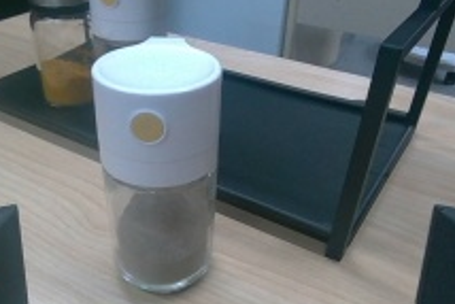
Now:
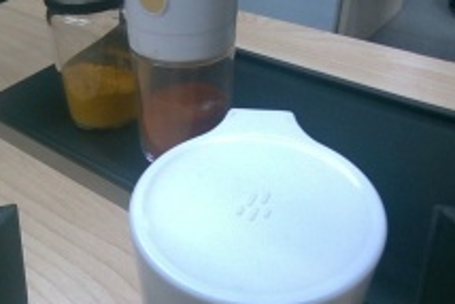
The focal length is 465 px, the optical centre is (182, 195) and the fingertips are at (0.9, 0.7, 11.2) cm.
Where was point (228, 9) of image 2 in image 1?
[161, 5]
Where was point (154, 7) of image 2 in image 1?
[109, 2]
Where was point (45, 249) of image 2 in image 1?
[25, 181]
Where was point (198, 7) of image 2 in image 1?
[140, 2]
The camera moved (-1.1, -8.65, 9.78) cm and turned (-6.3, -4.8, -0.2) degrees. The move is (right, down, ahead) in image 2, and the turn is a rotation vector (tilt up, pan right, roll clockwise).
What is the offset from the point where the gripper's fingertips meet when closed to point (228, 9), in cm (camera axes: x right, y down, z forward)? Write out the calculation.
Same point in image 1: (161, 5)
Lens distortion: small
Without the rotation = (161, 5) rotated by (6.3, 4.8, 0.2) degrees = (201, -58)
Parallax in y = -58 − 9 = -67 px
Pixels from centre = -58 − 195 = -253 px
Depth = (focal length × move down − pixels from centre × move ahead) / parallax = (465 × (-8.65) − (-253) × 9.78) / (-67) = (-4022.25 − (-2474.34)) / (-67) = -1547.91 / (-67) = 23.1 cm
Right of the camera = (x − centre x) × depth / focal length = (228 − 182) × 23.1 / 465 = 2.3 cm
Down from the camera = (y − centre y) × depth / focal length = (9 − 195) × 23.1 / 465 = -9.2 cm
From the fingertips = (right, down, depth) − fingertips = (2.3, -9.2, 23.1) − (0.9, 0.7, 11.2) = (1.4, -9.9, 11.9) cm
Would the fingertips close on that exact spot? no
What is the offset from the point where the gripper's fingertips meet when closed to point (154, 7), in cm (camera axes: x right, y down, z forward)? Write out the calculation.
Same point in image 1: (109, 2)
Lens distortion: small
Without the rotation = (109, 2) rotated by (6.3, 4.8, 0.2) degrees = (146, -59)
Parallax in y = -59 − 7 = -66 px
Pixels from centre = -59 − 195 = -254 px
Depth = (focal length × move down − pixels from centre × move ahead) / parallax = (465 × (-8.65) − (-254) × 9.78) / (-66) = (-4022.25 − (-2484.12)) / (-66) = -1538.13 / (-66) = 23.3 cm
Right of the camera = (x − centre x) × depth / focal length = (154 − 182) × 23.3 / 465 = -1.4 cm
Down from the camera = (y − centre y) × depth / focal length = (7 − 195) × 23.3 / 465 = -9.4 cm
From the fingertips = (right, down, depth) − fingertips = (-1.4, -9.4, 23.3) − (0.9, 0.7, 11.2) = (-2.3, -10.1, 12.1) cm
Would the fingertips close on that exact spot? no
